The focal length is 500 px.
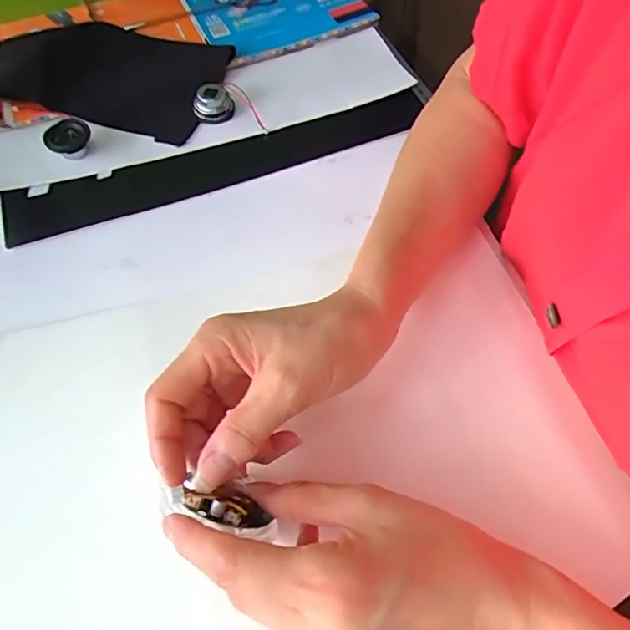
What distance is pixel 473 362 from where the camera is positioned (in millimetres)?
325

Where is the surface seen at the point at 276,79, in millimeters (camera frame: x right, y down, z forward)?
(-36, -220, 472)

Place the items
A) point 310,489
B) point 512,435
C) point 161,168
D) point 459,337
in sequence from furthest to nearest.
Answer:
point 161,168, point 459,337, point 512,435, point 310,489

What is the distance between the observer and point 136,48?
48.2cm

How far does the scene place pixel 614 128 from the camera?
208 mm

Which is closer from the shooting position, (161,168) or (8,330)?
(8,330)

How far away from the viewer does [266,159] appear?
43.7 cm

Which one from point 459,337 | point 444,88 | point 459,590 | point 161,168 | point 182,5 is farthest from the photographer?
point 182,5

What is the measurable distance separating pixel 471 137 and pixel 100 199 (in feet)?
0.940

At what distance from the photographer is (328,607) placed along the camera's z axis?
0.182 meters

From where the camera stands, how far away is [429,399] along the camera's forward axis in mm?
309

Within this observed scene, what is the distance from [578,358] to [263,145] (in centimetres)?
30.4

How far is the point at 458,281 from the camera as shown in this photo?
34.9 cm

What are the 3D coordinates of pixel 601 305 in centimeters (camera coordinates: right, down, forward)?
(12.7, -0.4, 22.3)

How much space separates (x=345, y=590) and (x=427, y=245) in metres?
0.205

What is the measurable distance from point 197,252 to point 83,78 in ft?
0.685

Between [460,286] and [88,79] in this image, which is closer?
[460,286]

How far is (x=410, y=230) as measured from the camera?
301mm

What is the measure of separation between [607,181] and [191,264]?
272 mm

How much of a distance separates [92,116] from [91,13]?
189 millimetres

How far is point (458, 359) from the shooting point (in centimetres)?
32.4

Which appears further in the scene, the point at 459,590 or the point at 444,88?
the point at 444,88

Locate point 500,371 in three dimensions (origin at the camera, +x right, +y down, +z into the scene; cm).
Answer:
(11.8, 3.6, 32.1)
